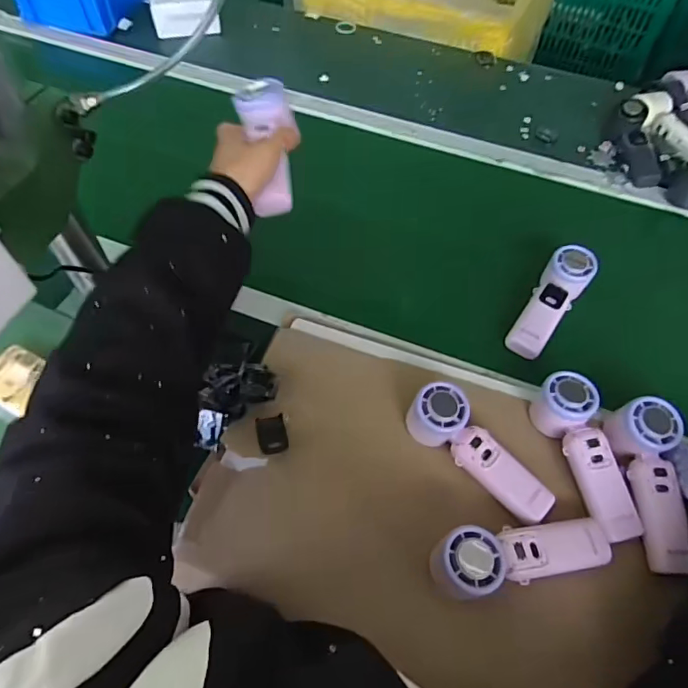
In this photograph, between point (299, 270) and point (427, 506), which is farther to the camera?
point (299, 270)

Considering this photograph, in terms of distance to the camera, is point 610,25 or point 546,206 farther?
point 610,25

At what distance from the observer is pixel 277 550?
49.8 cm

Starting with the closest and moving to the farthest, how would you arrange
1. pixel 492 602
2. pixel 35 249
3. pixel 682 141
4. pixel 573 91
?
pixel 35 249 → pixel 492 602 → pixel 682 141 → pixel 573 91

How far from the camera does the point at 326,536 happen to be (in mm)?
508

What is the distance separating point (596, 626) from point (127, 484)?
1.459 ft

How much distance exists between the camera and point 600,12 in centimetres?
139.4

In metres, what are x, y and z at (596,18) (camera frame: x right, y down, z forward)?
(0.722, -0.933, 1.406)

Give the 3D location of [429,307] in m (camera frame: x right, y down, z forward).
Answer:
(0.164, -0.070, 0.948)

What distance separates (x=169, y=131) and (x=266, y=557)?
87.3 cm

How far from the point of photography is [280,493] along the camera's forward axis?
0.517m

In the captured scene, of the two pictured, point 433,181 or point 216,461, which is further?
point 433,181

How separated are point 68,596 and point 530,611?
0.425 metres

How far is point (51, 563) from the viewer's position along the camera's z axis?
0.698ft

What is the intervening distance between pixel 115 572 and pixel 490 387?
17.76 inches

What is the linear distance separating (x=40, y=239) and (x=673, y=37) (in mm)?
1685

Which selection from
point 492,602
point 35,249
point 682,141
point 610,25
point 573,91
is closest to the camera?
point 35,249

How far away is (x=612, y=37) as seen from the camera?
1.411 metres

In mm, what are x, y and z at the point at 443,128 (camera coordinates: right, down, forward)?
(172, -370, 844)

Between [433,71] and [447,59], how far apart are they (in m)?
0.059

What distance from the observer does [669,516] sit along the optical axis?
0.474 meters

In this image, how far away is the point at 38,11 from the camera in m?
0.948

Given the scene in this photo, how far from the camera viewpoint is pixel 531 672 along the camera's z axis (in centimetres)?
44.0
